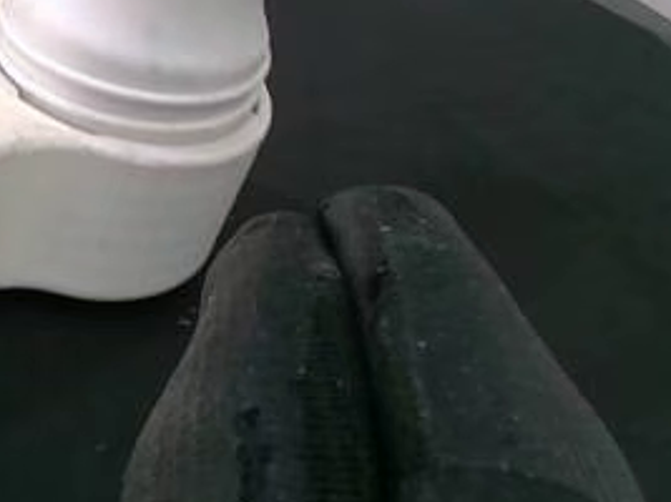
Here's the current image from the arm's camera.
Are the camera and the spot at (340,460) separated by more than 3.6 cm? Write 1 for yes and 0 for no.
1

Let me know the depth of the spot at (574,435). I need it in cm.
It's 6.7 cm away.

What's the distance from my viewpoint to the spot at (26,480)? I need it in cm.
Estimated at 18.9 cm.

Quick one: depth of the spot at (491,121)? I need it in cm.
37.0 cm or so.

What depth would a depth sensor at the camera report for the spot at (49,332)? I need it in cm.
The depth is 21.4 cm.

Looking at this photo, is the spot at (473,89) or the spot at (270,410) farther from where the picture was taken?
That's the spot at (473,89).

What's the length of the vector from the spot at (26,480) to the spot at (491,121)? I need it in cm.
The distance is about 23.1 cm.

